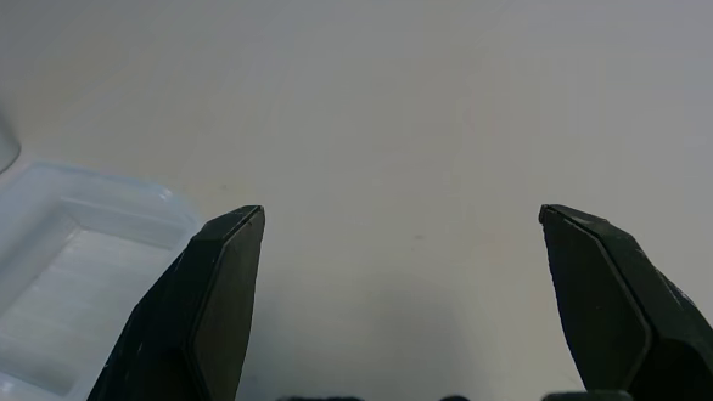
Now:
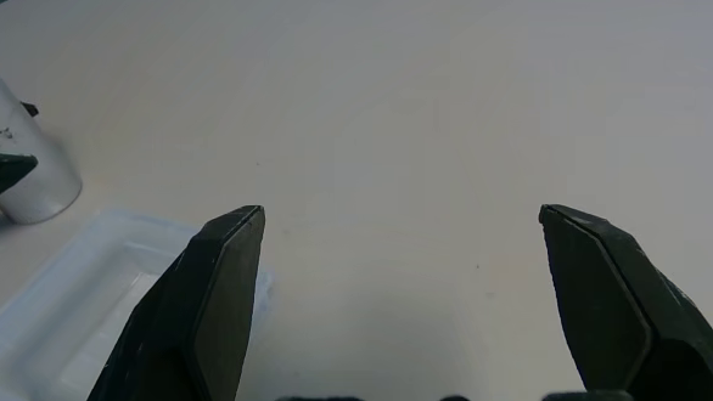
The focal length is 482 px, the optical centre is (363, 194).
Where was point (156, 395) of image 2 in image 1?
on the gripper
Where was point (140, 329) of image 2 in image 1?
on the gripper
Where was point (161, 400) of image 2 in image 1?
on the gripper
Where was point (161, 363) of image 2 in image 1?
on the gripper
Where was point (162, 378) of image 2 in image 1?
on the gripper
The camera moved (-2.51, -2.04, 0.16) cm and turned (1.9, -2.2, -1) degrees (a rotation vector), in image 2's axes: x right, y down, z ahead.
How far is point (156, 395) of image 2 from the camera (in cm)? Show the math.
Match in image 1: it moves with the camera, so can't triangulate
Depth ≈ 7.4 cm
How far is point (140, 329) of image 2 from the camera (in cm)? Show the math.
Match in image 1: it moves with the camera, so can't triangulate
Depth ≈ 7.9 cm
